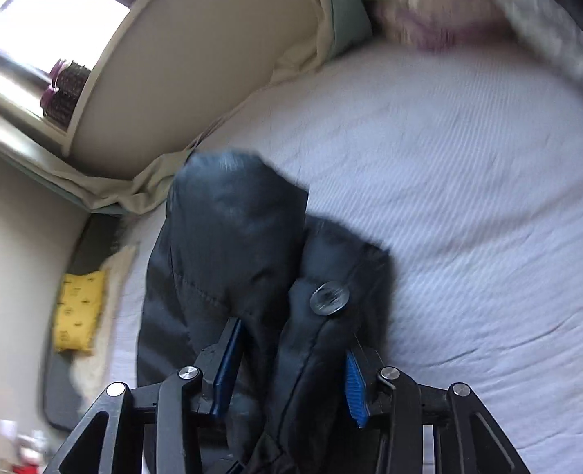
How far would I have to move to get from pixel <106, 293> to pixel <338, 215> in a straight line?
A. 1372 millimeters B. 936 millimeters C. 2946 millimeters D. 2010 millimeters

B.

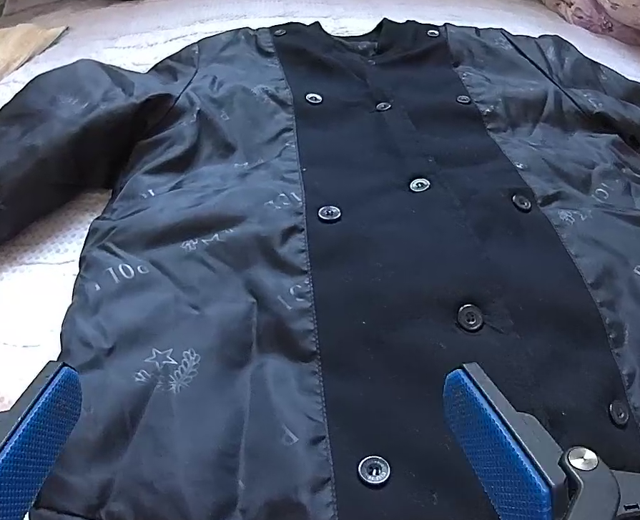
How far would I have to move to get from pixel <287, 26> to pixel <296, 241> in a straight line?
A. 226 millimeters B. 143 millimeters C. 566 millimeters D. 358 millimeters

D.

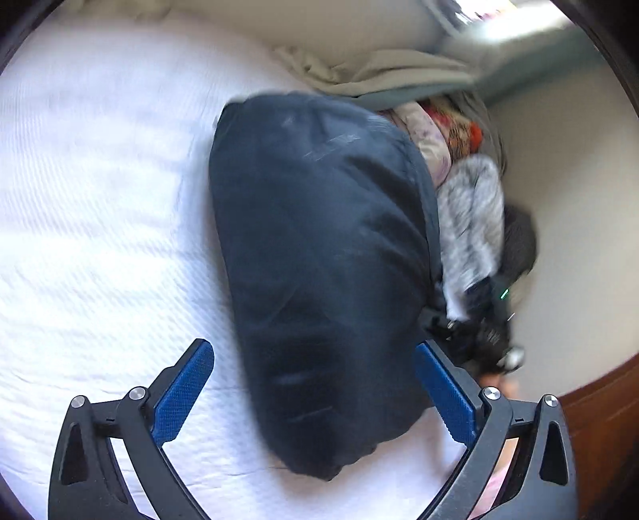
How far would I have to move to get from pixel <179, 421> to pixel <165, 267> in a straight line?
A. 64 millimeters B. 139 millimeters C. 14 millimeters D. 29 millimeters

B.

